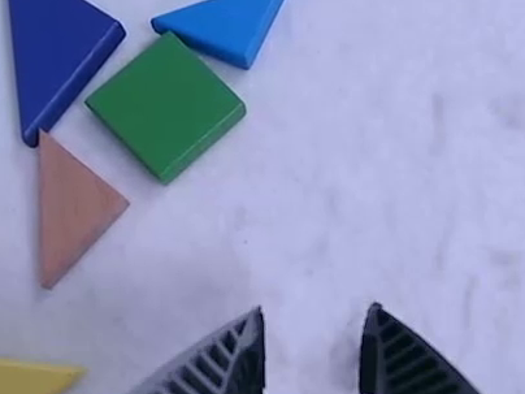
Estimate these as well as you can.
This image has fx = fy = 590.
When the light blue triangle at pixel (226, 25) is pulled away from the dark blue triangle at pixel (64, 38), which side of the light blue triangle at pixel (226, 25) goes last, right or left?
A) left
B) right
A
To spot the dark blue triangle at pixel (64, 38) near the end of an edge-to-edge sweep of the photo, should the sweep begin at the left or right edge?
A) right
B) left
A
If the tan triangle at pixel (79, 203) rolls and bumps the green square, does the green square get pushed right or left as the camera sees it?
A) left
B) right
B
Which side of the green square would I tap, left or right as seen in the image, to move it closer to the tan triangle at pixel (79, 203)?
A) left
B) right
B
